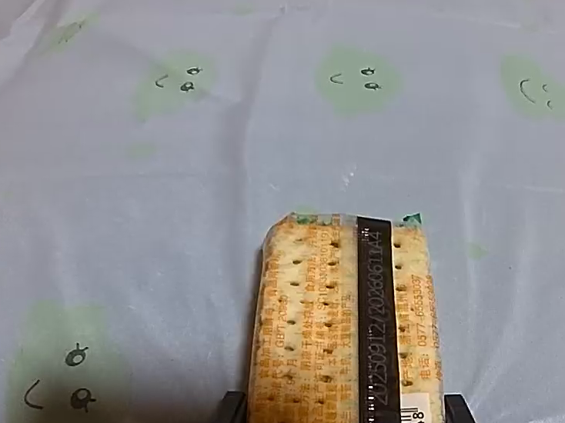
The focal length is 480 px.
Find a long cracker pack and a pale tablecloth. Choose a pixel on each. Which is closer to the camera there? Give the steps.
Long cracker pack: pixel (346, 361), depth: about 11.3 cm
Pale tablecloth: pixel (423, 130), depth: about 19.9 cm
Depths: 11.3 < 19.9
Closer: long cracker pack
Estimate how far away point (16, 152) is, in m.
0.188
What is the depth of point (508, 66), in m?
0.241
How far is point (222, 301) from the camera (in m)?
0.142
